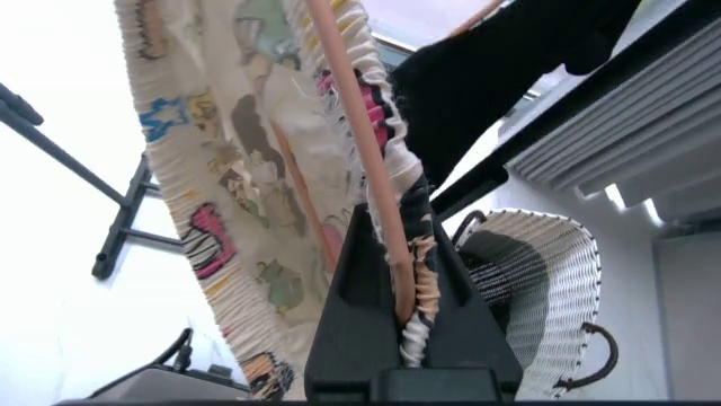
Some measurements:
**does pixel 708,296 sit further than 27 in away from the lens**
yes

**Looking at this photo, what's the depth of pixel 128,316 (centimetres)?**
~97.2 cm

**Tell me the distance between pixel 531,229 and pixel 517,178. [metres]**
~0.560 m

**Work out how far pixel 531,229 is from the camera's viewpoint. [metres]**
~0.892 m

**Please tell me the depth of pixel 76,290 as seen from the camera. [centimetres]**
~96.1 cm

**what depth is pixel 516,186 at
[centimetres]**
~138.5 cm

